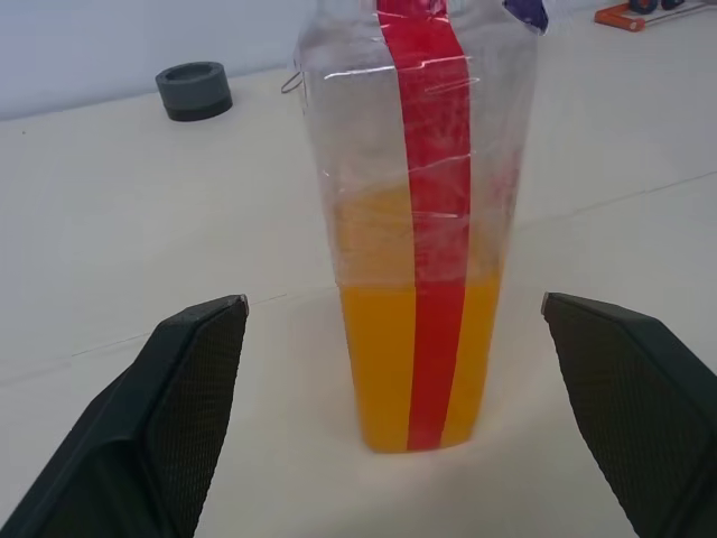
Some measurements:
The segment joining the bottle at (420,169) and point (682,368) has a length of 6.1 cm.
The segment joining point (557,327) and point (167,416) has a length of 8.1 cm.
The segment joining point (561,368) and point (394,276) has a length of 4.2 cm.
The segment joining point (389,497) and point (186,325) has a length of 10.1 cm.
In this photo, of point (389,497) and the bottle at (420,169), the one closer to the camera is the bottle at (420,169).
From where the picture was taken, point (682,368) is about 6.5 cm away.
